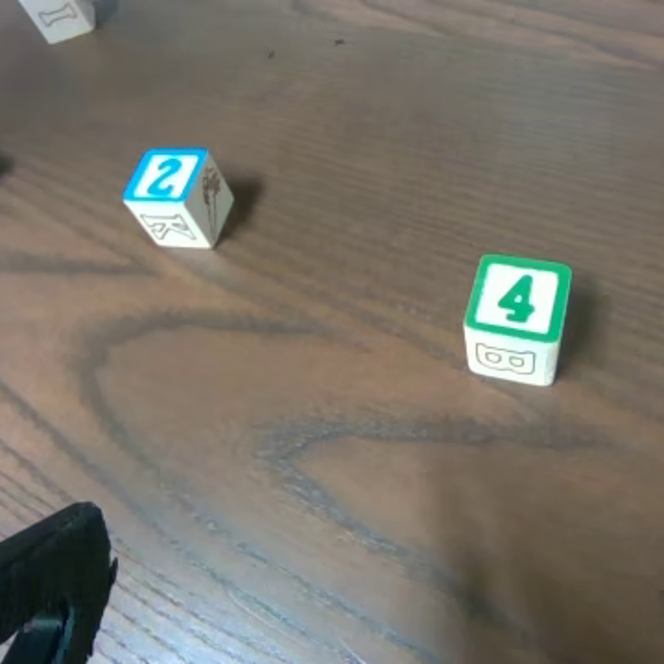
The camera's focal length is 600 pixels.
The separation between the fingertips and the block near (517,307) measures 0.109m.
